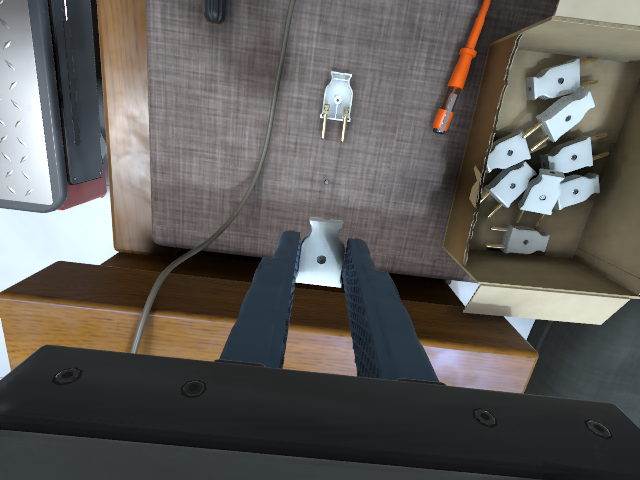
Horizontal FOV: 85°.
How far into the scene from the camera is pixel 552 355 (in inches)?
17.07

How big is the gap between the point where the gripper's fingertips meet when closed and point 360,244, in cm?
2.7

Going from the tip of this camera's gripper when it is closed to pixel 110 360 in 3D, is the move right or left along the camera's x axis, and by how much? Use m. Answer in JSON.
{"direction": "left", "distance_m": 0.045}

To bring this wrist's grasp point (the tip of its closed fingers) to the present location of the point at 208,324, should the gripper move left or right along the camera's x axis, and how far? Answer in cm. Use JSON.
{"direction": "left", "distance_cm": 8.8}

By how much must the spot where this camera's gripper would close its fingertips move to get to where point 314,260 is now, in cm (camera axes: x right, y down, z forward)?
(-0.4, 0.4, -0.4)

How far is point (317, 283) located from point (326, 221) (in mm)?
39

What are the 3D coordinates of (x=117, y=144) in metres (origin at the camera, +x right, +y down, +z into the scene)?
(-0.219, -0.103, 0.375)

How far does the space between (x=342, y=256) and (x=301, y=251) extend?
2.4 cm

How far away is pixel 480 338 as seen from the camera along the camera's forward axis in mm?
291

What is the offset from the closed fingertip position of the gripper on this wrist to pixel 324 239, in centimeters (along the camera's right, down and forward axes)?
(0.1, -0.8, -0.8)

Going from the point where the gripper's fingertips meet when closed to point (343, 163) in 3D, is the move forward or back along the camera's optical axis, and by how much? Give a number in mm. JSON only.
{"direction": "forward", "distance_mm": 140}

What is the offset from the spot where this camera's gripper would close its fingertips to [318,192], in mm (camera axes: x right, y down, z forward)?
(-3, -57, 150)

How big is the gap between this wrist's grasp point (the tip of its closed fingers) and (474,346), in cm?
16.4

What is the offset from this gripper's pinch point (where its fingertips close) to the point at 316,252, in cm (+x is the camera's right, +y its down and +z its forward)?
(-0.3, -0.1, -0.5)

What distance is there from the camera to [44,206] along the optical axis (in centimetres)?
59.6

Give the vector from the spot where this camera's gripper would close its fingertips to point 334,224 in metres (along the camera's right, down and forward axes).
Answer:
(0.007, -0.017, -0.011)

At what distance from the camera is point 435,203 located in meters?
0.36

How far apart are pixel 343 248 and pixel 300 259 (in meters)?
0.03

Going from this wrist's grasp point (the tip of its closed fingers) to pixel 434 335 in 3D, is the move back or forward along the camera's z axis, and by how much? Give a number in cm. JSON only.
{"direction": "forward", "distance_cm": 7.8}

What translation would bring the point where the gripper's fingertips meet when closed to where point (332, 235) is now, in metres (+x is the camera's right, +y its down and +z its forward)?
(0.006, -0.011, -0.009)
